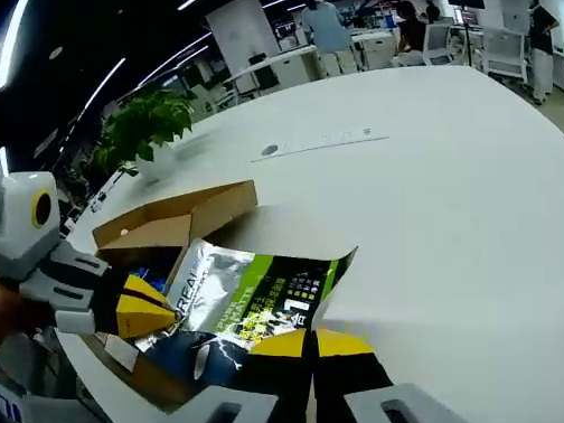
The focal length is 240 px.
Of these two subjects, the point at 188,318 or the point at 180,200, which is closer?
the point at 188,318

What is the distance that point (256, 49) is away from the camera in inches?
176.78

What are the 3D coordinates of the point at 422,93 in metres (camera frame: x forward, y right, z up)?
(0.484, 0.355, 0.321)

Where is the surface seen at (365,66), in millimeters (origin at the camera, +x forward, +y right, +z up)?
(2333, 939, 1774)

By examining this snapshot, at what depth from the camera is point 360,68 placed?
2.369 metres

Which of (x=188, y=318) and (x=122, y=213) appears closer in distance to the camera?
(x=188, y=318)

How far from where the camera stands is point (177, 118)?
0.646 meters

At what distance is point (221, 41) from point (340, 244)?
6049 mm

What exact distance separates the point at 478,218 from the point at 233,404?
0.953ft

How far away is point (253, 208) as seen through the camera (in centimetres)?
38.0

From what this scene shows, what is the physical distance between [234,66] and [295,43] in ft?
5.015

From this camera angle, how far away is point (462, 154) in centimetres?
28.3

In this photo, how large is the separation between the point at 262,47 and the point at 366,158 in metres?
5.588

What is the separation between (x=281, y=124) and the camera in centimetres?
60.9

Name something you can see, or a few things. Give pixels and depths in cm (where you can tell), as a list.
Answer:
- potted plant (148,123): 59.5 cm
- socket strip (319,141): 45.9 cm
- open cardboard shoe box (180,223)
- big white table (453,209): 22.8 cm

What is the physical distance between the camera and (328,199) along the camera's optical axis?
1.064ft

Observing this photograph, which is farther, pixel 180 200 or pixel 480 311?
pixel 180 200

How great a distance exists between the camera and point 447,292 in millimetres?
170
